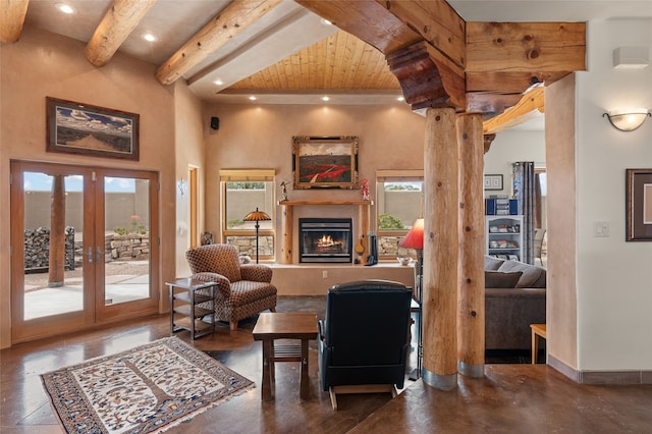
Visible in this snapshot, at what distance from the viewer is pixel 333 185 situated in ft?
20.0

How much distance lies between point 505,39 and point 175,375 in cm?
389

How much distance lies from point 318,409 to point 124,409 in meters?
1.40

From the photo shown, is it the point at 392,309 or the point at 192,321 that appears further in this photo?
the point at 192,321

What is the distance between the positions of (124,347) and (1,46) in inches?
136

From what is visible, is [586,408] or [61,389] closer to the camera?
[586,408]

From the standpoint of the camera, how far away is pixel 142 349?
11.4 ft

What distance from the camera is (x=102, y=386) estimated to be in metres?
2.72

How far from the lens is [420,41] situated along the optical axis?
2076 millimetres

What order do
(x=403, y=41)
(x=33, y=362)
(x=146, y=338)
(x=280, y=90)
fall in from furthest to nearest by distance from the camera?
1. (x=280, y=90)
2. (x=146, y=338)
3. (x=33, y=362)
4. (x=403, y=41)

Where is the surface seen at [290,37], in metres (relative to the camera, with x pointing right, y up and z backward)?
(-0.42, 2.13, -3.93)

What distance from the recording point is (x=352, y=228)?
6.14 m

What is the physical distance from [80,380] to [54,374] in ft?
1.11

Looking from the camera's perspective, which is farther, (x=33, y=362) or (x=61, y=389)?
(x=33, y=362)

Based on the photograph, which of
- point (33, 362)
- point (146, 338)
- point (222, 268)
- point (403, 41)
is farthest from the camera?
point (222, 268)

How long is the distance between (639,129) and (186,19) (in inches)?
174

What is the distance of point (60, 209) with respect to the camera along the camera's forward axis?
13.2ft

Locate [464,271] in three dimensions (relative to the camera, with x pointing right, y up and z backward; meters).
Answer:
(1.13, -0.45, -2.72)

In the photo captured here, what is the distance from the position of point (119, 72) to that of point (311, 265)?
4.05 meters

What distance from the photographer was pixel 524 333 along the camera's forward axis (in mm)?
3412

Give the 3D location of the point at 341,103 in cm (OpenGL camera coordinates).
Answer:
(29, 209, -613)

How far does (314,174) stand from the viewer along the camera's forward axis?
6.12 metres

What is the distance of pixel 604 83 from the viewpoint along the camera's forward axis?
8.61 ft
